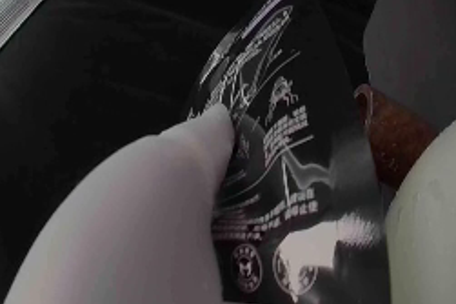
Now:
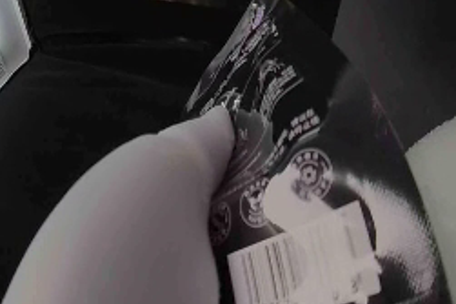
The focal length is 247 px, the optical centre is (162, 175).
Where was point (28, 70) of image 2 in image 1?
[53, 0]
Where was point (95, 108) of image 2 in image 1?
[122, 40]
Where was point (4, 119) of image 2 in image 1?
[29, 50]
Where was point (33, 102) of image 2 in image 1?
[58, 33]
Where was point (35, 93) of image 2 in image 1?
[60, 24]
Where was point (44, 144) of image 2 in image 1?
[69, 75]
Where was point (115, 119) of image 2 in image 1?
[142, 52]
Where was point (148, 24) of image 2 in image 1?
out of view
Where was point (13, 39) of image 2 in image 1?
out of view
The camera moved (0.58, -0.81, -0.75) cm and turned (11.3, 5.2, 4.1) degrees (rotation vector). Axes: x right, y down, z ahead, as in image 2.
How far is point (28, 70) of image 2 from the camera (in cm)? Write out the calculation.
Same point in image 1: (53, 0)
Lens distortion: too large to triangulate
Depth ≈ 122.2 cm
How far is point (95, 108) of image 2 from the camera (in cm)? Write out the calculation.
Same point in image 1: (122, 40)
Lens distortion: too large to triangulate
Depth ≈ 97.8 cm
